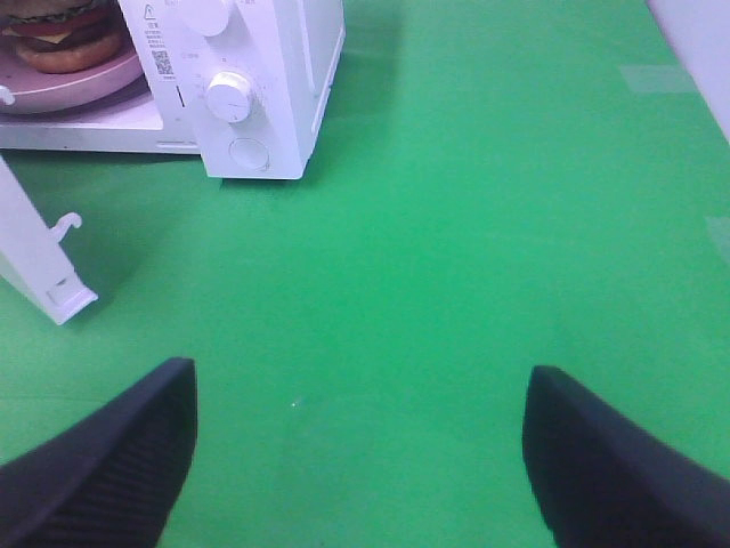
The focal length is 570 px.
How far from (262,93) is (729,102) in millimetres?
468

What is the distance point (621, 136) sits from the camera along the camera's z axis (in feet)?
1.880

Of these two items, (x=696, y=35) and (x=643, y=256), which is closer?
(x=643, y=256)

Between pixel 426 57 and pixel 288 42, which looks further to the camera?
pixel 426 57

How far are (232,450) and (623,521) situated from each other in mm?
329

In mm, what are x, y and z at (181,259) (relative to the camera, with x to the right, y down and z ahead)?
(-157, 5, 490)

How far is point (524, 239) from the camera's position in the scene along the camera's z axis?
487 mm

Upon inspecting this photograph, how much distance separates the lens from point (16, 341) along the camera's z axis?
0.441 m

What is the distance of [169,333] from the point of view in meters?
0.439

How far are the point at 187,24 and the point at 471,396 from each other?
32.9 cm

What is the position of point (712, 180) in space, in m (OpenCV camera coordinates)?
(0.314, -0.066, 0.522)

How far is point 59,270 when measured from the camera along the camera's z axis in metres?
0.409

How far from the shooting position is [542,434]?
0.113 m

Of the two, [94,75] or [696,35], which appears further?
[696,35]

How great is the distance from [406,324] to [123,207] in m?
0.294

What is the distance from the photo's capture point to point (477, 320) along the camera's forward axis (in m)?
0.434

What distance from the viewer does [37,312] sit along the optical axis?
18.02 inches
